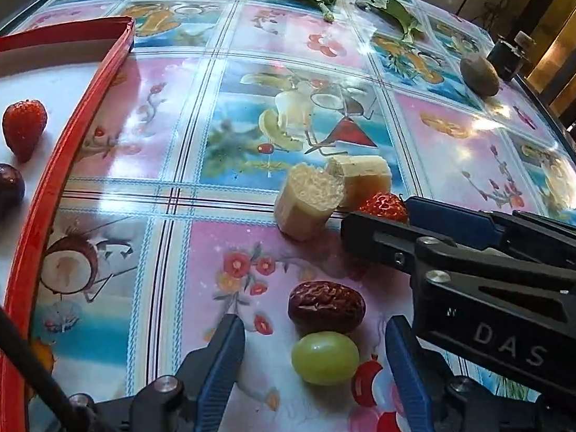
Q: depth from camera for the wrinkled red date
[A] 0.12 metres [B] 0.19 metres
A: A
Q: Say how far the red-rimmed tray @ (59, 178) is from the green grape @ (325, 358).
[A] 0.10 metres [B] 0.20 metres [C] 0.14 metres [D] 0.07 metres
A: C
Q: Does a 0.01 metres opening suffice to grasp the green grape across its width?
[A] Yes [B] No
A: B
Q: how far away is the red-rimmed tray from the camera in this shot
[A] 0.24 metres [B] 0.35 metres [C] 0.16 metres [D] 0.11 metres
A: D
